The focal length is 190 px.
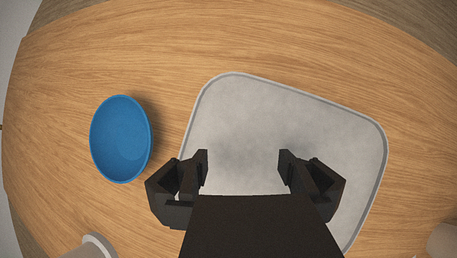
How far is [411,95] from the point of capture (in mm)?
173

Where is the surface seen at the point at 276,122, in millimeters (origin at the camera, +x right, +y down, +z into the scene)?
(53, -7, 204)

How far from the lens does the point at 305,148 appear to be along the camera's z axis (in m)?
0.197

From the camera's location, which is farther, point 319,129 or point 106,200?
point 106,200

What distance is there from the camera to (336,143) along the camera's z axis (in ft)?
0.625

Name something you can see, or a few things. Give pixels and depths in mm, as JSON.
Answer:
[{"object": "bowl", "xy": [120, 138], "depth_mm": 237}, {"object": "tray", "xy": [294, 122], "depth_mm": 200}]

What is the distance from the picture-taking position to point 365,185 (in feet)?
0.591

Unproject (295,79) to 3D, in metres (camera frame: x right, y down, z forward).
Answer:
(0.080, -0.059, 0.205)

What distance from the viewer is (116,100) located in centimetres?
21.2

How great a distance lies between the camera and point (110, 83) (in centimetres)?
25.2

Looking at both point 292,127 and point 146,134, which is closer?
point 292,127

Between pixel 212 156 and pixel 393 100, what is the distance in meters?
0.251

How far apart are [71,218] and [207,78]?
39.6 centimetres

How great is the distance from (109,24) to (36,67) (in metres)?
0.350

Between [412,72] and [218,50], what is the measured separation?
0.294 meters

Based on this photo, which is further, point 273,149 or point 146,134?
point 146,134

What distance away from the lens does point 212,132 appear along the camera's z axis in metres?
0.216

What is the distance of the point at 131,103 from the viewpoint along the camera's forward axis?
21.6cm
